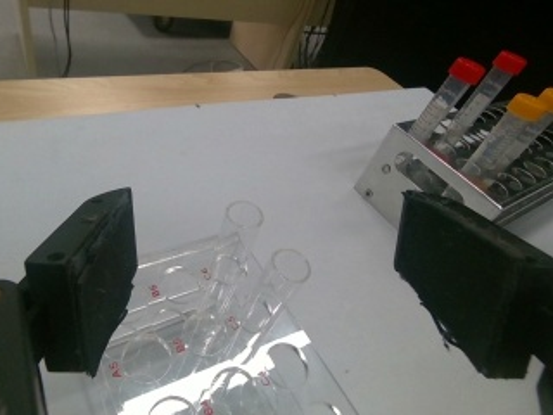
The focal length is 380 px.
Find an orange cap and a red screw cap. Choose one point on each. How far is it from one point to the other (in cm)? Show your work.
Orange cap: pixel (526, 108), depth: about 25.4 cm
Red screw cap: pixel (465, 70), depth: about 26.6 cm
Difference across the image: about 4.5 cm
Depth difference = 26.6 - 25.4 = 1.2 cm
Straight-line distance = sqrt(difference across the image^2 + depth difference^2) = sqrt(4.5^2 + 1.2^2) = 4.7 cm
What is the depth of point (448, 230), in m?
0.084
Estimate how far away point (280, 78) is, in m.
0.538
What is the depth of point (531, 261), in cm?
6.6
